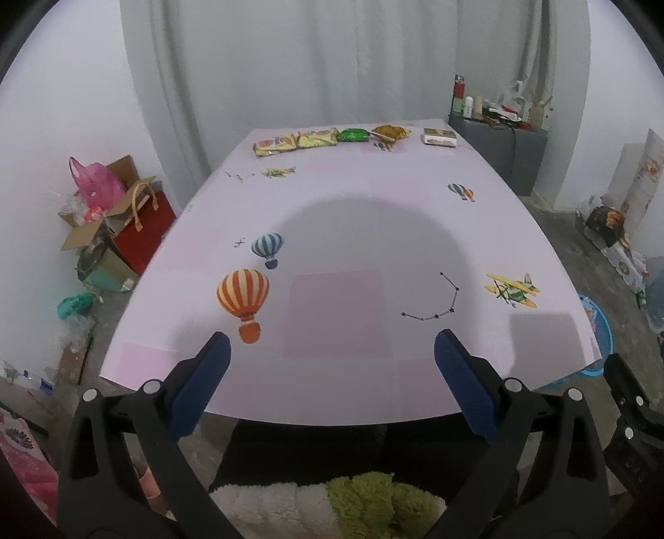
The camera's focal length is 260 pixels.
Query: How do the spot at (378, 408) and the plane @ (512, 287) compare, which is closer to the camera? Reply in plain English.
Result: That would be the spot at (378, 408).
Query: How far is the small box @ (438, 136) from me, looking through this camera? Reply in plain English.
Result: I'd estimate 47.1 centimeters.
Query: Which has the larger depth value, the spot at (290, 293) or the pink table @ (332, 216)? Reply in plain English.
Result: The farther one is the pink table @ (332, 216).
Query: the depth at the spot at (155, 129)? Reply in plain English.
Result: Roughly 82.4 centimeters.
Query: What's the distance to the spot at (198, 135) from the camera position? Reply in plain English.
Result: I'd estimate 102.1 centimeters.
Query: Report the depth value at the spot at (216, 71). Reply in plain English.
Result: It's about 78.3 centimeters away.
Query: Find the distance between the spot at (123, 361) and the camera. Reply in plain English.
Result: Maybe 20.1 centimeters.
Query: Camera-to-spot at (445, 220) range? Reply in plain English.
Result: It's about 31.1 centimeters away.
